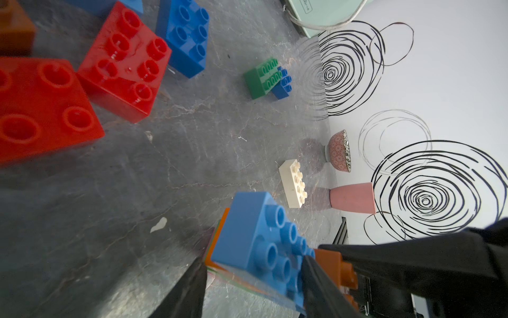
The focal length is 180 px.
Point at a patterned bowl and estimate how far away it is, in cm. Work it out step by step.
Pixel: (339, 151)
Endpoints: (336, 133), (340, 170)
Span in the image = sqrt((340 - 336)^2 + (170 - 133)^2) = 37 px
Actual span: about 9.9 cm
Depth = focal length * actual span / span in the image = 180 * 9.9 / 37 = 48.2 cm
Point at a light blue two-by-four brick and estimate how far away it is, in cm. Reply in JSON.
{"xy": [255, 236], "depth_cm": 7.0}
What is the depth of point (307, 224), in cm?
34.0
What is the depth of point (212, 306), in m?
0.141
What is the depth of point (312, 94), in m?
0.490
